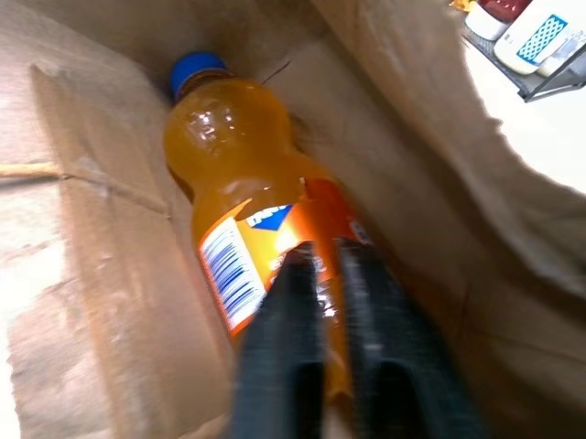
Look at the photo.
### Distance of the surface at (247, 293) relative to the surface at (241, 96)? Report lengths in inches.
Roughly 3.2 inches in a straight line.

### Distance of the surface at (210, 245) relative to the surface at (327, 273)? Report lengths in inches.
Roughly 1.7 inches in a straight line.

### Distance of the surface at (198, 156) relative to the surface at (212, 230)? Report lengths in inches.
Roughly 1.2 inches in a straight line.

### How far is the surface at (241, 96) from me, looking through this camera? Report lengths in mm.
Its depth is about 144 millimetres.

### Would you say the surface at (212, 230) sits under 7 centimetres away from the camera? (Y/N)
N.

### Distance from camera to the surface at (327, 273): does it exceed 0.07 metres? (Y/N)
Y.

